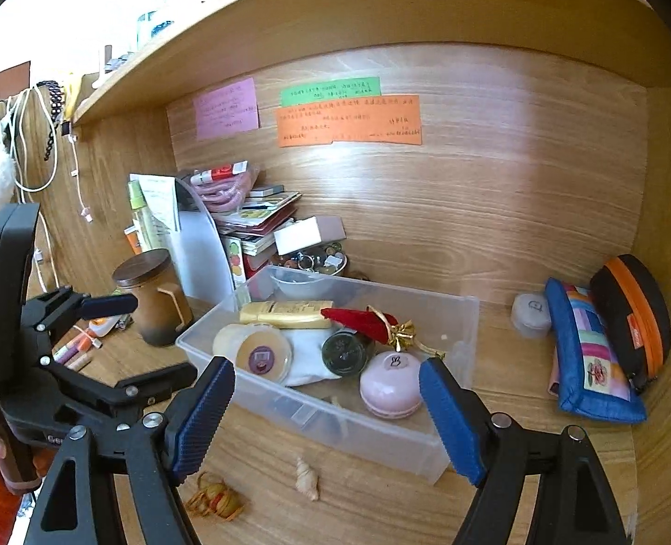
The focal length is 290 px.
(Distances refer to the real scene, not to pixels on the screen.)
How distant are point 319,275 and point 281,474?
0.217 meters

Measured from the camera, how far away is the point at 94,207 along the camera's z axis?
348 millimetres

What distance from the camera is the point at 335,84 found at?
0.316 m

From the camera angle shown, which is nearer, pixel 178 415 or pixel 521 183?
pixel 178 415

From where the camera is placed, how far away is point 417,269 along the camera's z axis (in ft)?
1.310

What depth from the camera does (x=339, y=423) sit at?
0.177m

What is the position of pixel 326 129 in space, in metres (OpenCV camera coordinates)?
(-0.011, -0.196, 0.358)

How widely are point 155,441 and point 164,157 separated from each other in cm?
57.4

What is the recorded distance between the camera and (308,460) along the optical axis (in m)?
0.206

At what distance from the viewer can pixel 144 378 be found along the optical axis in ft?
0.405

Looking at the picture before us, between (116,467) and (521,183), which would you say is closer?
(116,467)

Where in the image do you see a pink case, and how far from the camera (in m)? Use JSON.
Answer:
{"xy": [391, 391], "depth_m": 0.224}

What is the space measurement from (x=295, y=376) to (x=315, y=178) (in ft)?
0.903

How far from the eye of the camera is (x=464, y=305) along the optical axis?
264 mm

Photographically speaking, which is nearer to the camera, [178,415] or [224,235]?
[178,415]

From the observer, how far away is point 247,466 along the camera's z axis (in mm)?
198

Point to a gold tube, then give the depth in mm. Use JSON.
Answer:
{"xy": [285, 315], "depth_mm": 292}

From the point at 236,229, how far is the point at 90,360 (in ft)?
1.033

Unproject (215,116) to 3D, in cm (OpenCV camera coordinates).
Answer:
(-20.2, -27.1, 41.0)
